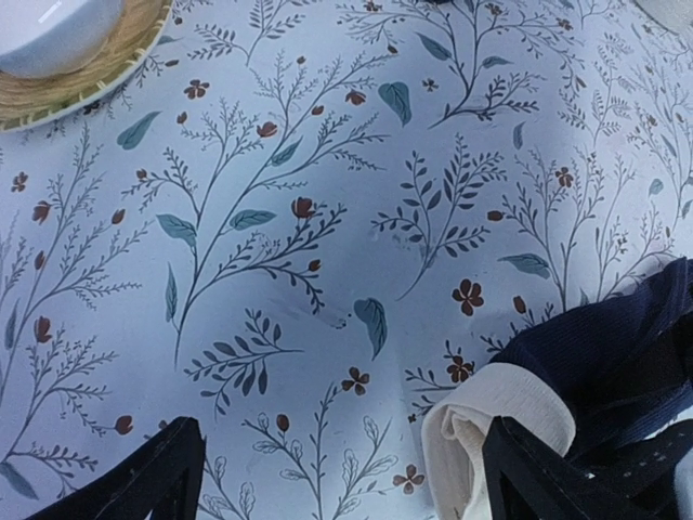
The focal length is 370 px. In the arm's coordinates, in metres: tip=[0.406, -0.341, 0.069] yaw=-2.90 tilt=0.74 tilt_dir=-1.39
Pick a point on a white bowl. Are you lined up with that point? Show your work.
White bowl: pixel (63, 33)
Going straight down, the gripper lands at: (337, 412)
Error right in the image ≈ -0.163 m
Error up in the image ≈ 0.188 m
Image right, in the arm's axes = (cos(yaw), sin(yaw)) = (cos(-2.90), sin(-2.90)) = (-0.971, -0.239)
Image up, in the arm's axes = (-sin(yaw), cos(yaw)) = (0.239, -0.971)
Move = error right × image right + error up × image up = -0.163 × (-0.971, -0.239) + 0.188 × (0.239, -0.971) = (0.203, -0.144) m
New position = tip + move = (0.406, -0.341) + (0.203, -0.144) = (0.609, -0.485) m
Distance to move = √(0.203² + (-0.144)²) = 0.249 m
Lined up (within 0.02 m)? 0.249 ≥ 0.02, so no
